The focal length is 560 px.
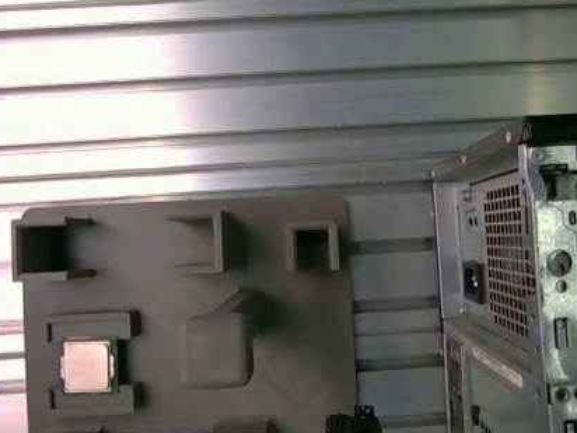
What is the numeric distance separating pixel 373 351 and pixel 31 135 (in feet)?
0.908

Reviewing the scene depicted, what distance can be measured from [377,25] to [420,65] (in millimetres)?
41

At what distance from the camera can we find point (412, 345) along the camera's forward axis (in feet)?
1.222

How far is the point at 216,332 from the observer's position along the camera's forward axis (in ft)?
0.764

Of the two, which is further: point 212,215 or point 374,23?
point 374,23

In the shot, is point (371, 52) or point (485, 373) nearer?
point (485, 373)

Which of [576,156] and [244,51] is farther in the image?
[244,51]

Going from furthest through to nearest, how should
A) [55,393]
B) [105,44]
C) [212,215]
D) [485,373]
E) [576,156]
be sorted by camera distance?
[105,44] > [55,393] > [212,215] > [485,373] > [576,156]

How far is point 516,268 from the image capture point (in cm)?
25.8

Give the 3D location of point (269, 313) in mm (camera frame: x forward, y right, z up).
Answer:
(373, -12, -65)

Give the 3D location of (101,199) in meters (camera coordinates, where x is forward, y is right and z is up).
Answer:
(0.387, -0.128, 0.011)

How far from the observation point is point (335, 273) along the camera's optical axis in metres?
0.373

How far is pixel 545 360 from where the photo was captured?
0.202 metres

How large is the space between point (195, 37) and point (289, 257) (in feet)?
0.560

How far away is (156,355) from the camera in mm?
373

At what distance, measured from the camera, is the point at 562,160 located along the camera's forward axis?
0.208 metres

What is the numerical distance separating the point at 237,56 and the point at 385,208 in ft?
0.480

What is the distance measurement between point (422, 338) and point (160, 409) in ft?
0.597

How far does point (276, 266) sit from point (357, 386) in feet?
0.321

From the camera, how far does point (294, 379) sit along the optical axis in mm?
370

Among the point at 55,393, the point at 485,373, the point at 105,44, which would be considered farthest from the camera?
the point at 105,44

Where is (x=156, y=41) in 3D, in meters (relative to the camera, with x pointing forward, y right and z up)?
(0.389, -0.091, 0.121)

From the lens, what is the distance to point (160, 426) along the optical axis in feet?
1.217
